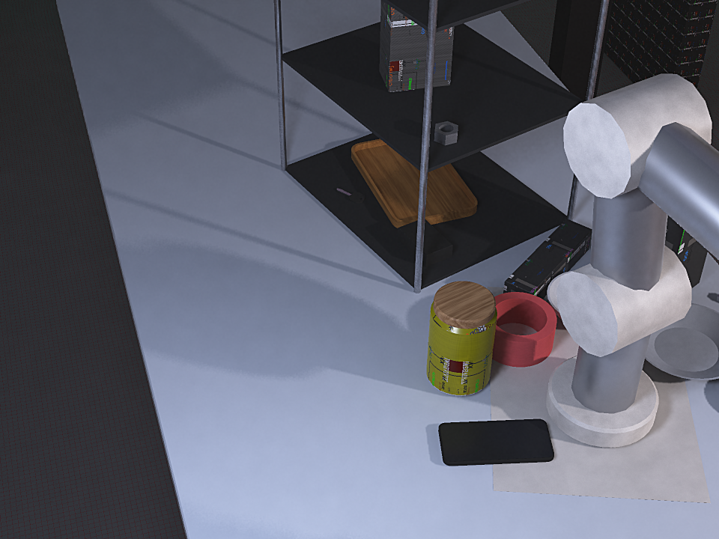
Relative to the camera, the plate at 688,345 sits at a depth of 1.61 metres.
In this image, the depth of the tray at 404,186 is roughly 1.88 metres.
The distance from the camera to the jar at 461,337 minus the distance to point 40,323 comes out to -1.48 metres.
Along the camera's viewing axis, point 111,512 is 2.48 metres out.
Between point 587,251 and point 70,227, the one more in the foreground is point 587,251.
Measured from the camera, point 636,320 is 1.34 metres away.
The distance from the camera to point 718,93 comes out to 3.82 metres.
